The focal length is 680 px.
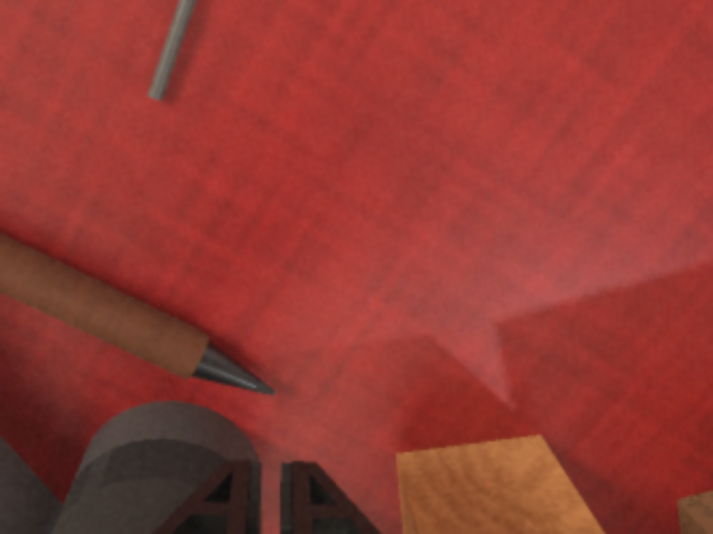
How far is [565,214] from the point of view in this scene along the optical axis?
151mm

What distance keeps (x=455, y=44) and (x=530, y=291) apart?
0.187 ft

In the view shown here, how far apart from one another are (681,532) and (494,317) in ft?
0.268

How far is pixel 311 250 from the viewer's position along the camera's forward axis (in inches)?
5.76

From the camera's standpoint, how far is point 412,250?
14.9 centimetres

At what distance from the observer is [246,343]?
0.500ft

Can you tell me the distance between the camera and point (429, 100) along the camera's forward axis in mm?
138

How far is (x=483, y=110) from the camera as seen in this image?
0.461ft

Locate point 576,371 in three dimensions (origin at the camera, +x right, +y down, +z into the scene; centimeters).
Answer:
(5.1, 2.4, 16.5)

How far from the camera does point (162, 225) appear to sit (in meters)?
0.140

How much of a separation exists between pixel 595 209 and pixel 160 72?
9.5cm

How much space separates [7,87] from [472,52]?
0.300 ft

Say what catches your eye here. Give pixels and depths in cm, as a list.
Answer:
- bottle [126,509]: 12.1 cm
- pen [14,270]: 12.9 cm

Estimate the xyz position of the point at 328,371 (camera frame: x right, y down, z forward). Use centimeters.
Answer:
(-0.7, 2.4, 15.7)

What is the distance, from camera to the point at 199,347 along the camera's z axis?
0.464ft
